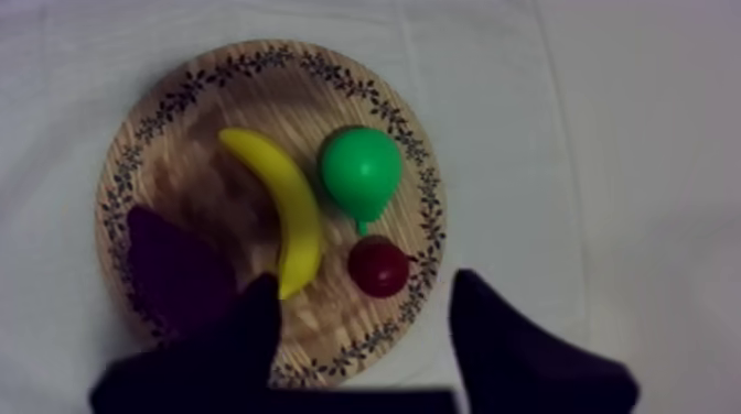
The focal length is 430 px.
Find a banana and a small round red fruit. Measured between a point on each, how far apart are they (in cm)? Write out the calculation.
Banana: at (289, 215), depth ≈ 32.1 cm
Small round red fruit: at (378, 267), depth ≈ 34.3 cm
Offset in the image plane ≈ 7.9 cm
Depth offset = 34.3 − 32.1 = 2.2 cm
Total distance = √(offset in the image plane² + depth offset²) = √(7.9² + 2.2²) = 8.2 cm
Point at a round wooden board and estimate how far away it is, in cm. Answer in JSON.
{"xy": [121, 165], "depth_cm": 28.6}
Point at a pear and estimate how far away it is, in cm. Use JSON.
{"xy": [360, 170], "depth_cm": 32.4}
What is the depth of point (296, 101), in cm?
35.1
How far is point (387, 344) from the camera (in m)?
0.38
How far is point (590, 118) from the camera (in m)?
0.47
